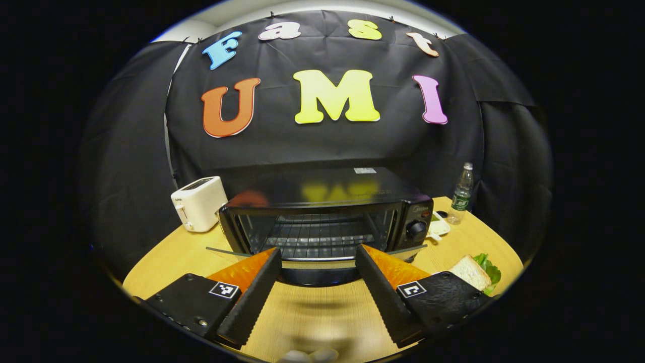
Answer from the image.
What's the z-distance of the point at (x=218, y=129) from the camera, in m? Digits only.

0.551

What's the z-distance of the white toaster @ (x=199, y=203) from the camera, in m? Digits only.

0.386

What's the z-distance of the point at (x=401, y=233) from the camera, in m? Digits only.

0.208

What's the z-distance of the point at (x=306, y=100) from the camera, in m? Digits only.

0.536

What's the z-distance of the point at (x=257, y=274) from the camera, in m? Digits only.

0.093

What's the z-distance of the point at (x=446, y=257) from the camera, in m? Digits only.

0.254

